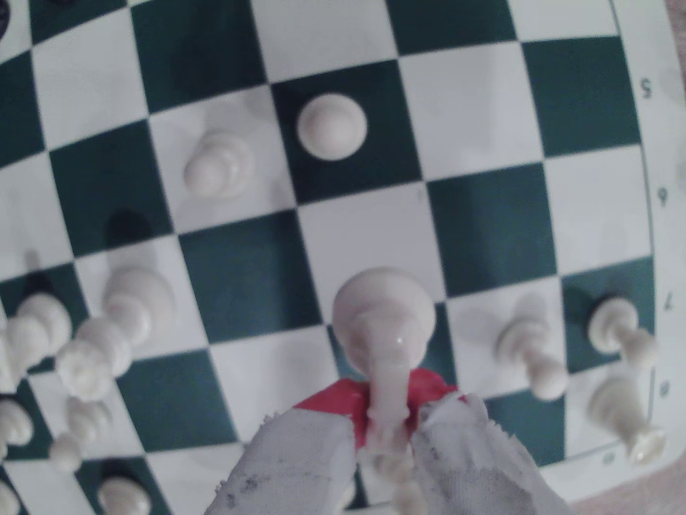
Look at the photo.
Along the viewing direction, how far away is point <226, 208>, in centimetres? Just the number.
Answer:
16.7
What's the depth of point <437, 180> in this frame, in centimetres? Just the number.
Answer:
16.5
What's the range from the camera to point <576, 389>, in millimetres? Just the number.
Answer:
182
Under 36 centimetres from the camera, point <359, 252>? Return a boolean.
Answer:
True
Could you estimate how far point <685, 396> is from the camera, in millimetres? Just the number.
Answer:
183
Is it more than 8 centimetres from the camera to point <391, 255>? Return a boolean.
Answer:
True
